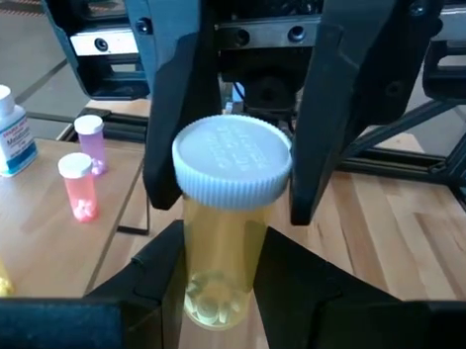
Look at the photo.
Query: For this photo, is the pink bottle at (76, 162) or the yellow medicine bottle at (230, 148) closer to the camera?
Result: yellow medicine bottle
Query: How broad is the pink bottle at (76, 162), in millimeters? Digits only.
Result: 23
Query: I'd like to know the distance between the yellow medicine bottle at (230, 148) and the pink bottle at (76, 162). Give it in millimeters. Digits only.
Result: 219
